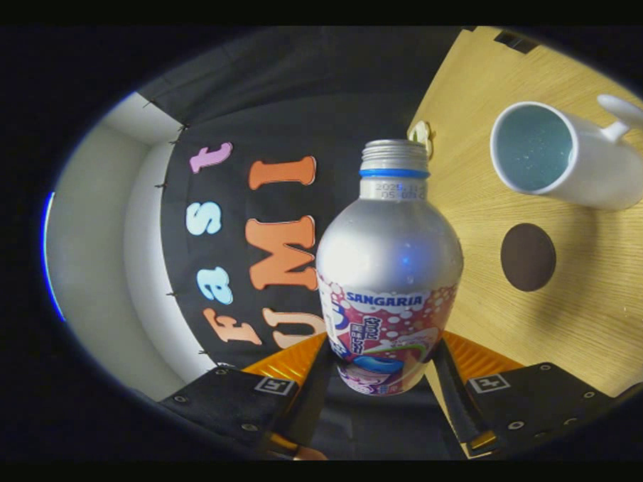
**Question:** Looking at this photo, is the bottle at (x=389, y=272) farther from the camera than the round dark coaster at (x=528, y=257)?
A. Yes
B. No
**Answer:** B. No

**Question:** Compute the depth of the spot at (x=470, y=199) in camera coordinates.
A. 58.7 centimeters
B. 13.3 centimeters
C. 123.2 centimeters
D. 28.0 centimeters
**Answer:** D. 28.0 centimeters

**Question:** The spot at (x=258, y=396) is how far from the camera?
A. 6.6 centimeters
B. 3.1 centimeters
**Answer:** A. 6.6 centimeters

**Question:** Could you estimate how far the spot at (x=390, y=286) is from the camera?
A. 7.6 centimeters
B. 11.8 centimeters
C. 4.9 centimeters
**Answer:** A. 7.6 centimeters

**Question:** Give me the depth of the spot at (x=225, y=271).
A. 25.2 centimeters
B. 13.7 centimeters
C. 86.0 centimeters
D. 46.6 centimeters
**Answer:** C. 86.0 centimeters

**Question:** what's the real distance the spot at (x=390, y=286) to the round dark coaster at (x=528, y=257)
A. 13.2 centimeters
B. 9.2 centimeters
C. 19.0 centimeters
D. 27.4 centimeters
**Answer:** C. 19.0 centimeters

